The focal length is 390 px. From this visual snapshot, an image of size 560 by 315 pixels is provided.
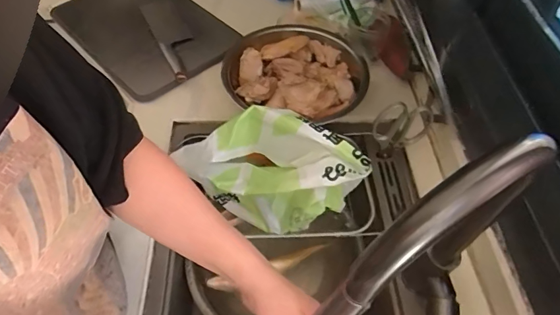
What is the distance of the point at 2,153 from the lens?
253mm

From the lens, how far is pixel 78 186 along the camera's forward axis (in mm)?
315

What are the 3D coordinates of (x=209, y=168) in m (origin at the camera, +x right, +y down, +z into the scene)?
(-0.115, 0.016, 0.639)

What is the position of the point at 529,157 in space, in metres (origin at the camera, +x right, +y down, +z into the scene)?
(0.175, -0.001, 0.286)

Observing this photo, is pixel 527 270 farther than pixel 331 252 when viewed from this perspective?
No

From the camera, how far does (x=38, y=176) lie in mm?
277

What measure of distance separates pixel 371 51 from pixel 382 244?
644 millimetres

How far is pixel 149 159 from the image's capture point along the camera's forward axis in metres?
0.420

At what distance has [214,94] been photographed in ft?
2.610

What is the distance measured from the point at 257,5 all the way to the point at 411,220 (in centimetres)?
81.5

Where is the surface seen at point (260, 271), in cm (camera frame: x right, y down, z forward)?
(-2.1, 11.9, 42.3)

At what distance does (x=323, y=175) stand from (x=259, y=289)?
0.682 ft

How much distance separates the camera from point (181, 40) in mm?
860

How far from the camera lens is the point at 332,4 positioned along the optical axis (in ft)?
2.894

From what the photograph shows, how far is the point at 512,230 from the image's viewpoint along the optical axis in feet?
1.823

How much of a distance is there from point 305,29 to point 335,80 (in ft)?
0.607

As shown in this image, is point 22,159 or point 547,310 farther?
point 547,310

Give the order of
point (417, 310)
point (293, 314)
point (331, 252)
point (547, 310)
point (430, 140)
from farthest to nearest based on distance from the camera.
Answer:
point (331, 252) > point (430, 140) > point (417, 310) > point (547, 310) > point (293, 314)

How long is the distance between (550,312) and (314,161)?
0.352 metres

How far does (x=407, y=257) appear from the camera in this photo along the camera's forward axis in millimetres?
288

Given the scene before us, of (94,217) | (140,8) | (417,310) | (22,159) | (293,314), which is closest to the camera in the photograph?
(22,159)

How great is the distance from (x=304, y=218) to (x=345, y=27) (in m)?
0.475

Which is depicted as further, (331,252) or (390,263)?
(331,252)
